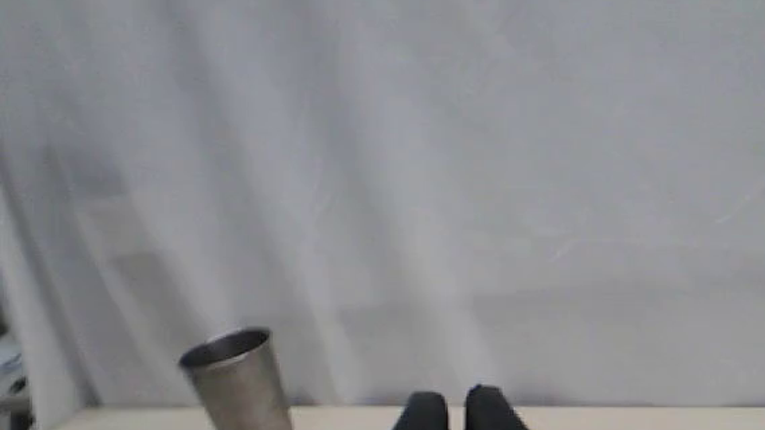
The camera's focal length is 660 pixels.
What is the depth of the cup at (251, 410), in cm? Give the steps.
Actual size ≈ 7.3 cm
Endpoints: (212, 423), (286, 399)
Size in pixels = sqrt((286 - 212)^2 + (423 - 399)^2) = 78 px
Distance from the camera = focal length * actual size / size in pixels = 660 * 7.3 / 78 = 61.8 cm
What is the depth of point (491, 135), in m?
0.585
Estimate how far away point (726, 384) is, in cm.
61.8
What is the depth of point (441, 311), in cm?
68.0
